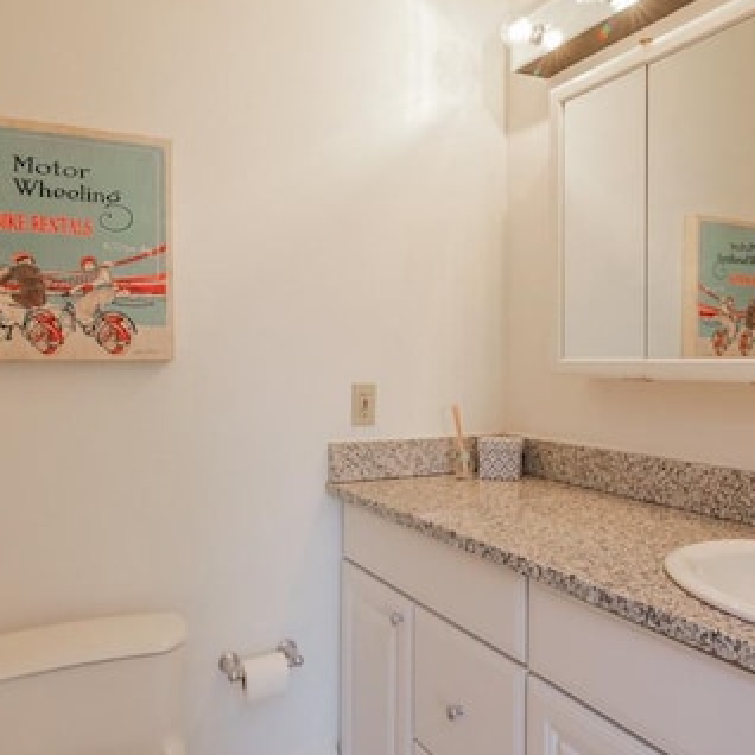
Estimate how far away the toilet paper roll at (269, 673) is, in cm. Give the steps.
Endpoints: (266, 653), (266, 698)
Actual span ≈ 10.8 cm
Span in pixels = 698 - 653 = 45 px
Focal length ≈ 680 px
Depth = focal length · actual span / span in pixels = 680 · 10.8 / 45 = 163.2 cm
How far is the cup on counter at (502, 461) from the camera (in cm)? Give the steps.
Endpoints: (475, 458), (523, 458)
Actual span ≈ 13.0 cm
Span in pixels = 523 - 475 = 48 px
Depth = focal length · actual span / span in pixels = 680 · 13.0 / 48 = 184.2 cm
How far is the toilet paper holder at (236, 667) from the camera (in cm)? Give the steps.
Endpoints: (218, 669), (300, 651)
Actual span ≈ 20.3 cm
Span in pixels = √((300 - 218)² + (669 - 651)²) = 84 px
Depth = focal length · actual span / span in pixels = 680 · 20.3 / 84 = 164.3 cm
